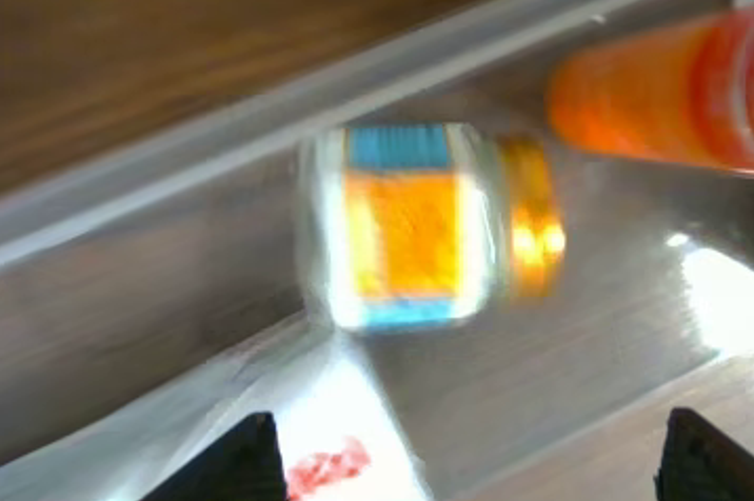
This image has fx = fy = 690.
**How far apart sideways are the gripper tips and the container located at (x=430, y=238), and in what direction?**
0.009m to the left

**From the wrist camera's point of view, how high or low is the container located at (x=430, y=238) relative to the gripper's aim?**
0.007m up

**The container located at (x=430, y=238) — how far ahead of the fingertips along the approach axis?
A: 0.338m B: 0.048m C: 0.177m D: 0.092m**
B

